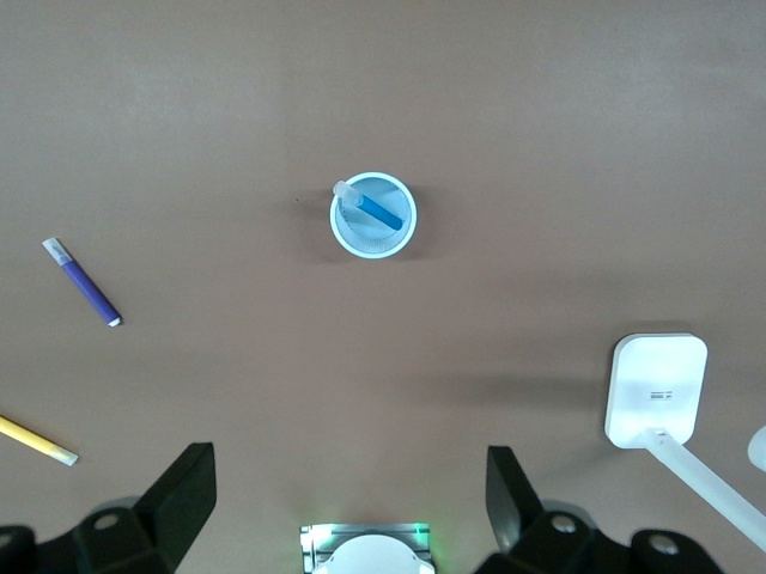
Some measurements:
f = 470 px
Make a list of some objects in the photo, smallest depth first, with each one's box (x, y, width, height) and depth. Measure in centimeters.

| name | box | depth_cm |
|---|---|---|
| blue marker | [333, 182, 70, 49] | 47.5 |
| light blue cup | [330, 172, 87, 87] | 58.2 |
| blue marker | [43, 238, 79, 88] | 59.0 |
| white device | [606, 332, 160, 219] | 62.3 |
| yellow marker | [0, 416, 78, 50] | 65.2 |

